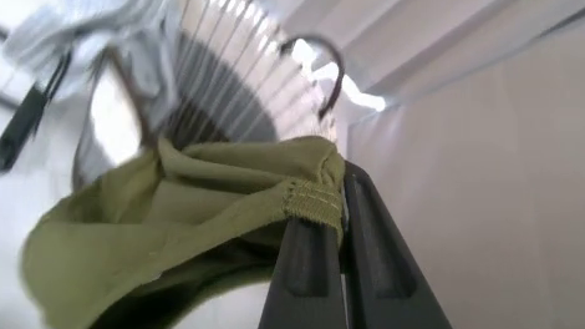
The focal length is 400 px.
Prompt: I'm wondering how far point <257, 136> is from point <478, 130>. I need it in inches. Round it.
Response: Estimated: 25 in.

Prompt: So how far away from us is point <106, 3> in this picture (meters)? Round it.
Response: It's 0.48 m away.

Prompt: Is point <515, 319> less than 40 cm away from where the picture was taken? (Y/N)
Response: N

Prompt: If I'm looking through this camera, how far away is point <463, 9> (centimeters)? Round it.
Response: Looks like 125 cm.

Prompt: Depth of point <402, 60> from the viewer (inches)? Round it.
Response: 57 in or so.

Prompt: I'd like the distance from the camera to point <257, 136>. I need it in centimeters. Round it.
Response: That's 84 cm.

